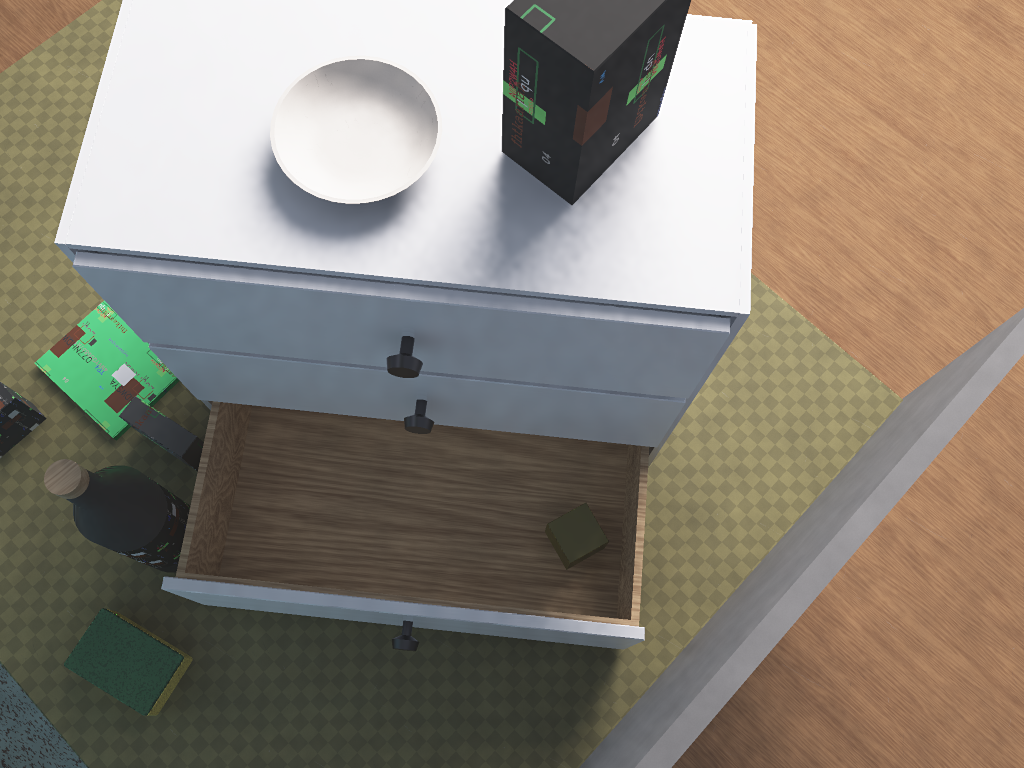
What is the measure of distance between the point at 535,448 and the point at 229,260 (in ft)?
1.720

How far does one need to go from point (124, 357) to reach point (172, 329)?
16.02 inches

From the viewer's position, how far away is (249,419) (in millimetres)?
1110

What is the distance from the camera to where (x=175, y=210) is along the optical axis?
67.2cm

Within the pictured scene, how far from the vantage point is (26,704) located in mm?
1562

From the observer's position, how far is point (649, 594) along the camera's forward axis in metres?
1.069

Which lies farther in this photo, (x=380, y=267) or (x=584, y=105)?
(x=380, y=267)

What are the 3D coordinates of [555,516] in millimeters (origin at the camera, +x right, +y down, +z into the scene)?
(49, 149, 1084)

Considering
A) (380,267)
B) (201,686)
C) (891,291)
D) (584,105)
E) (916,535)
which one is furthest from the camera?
(891,291)

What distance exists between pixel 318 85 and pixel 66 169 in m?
0.684

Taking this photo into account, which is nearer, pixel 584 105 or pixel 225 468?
pixel 584 105

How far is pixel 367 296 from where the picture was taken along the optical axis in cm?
66.5

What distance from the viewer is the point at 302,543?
106.8 cm

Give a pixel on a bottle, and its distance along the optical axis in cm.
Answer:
[123,511], 86.8 cm

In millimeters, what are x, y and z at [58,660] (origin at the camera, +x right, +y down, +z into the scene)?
(-486, 296, 1032)

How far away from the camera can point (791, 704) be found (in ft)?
5.426

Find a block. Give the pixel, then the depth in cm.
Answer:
(576,536), 102.9 cm

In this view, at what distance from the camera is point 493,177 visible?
68.6 cm

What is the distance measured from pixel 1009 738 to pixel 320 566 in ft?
4.183
